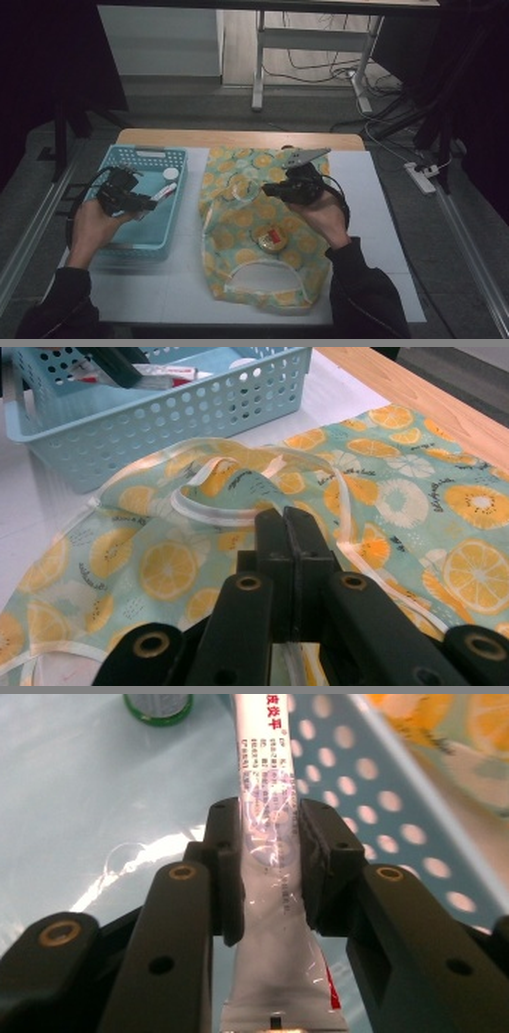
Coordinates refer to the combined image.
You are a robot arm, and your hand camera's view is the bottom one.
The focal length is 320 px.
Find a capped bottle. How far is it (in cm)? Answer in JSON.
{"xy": [158, 694], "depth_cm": 16.1}
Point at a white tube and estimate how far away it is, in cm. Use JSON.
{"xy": [265, 827], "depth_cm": 9.6}
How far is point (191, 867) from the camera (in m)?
0.079
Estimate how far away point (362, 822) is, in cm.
14.0
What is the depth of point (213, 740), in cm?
18.9
